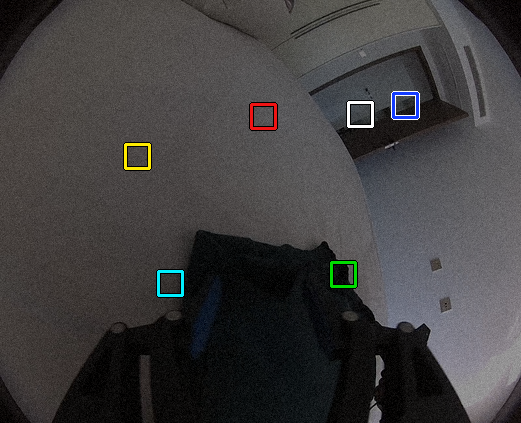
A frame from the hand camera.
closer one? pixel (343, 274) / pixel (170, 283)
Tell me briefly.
In the depth comparison of pixel (343, 274) and pixel (170, 283), the closer one is pixel (170, 283).
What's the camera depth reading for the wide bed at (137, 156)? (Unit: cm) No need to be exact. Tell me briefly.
The wide bed at (137, 156) sits 13 cm from the camera.
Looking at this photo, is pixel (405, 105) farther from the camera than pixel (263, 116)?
Yes
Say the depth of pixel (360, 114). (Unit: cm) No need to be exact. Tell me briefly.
The range from the camera to pixel (360, 114) is 281 cm.
